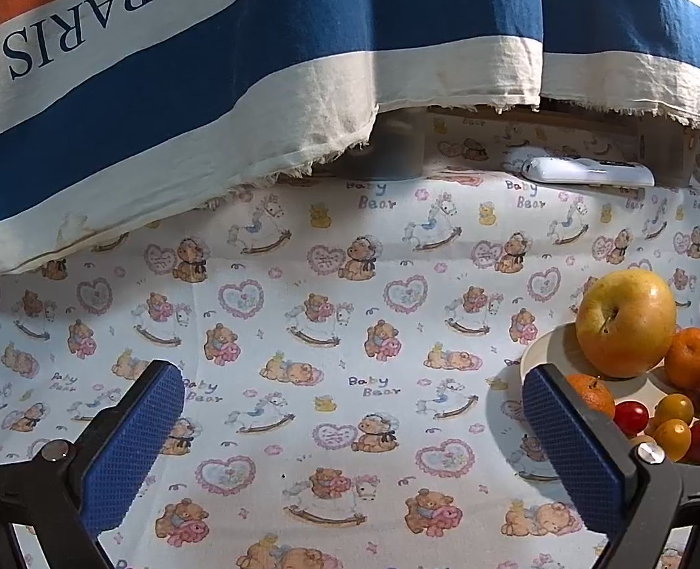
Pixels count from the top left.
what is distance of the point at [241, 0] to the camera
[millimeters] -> 176 millimeters
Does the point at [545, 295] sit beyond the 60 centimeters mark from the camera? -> no
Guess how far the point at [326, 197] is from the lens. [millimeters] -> 290 millimeters
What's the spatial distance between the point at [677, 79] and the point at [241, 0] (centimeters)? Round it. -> 34 centimeters
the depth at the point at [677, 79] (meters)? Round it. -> 0.22 meters
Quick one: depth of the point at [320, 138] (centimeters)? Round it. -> 18 centimeters
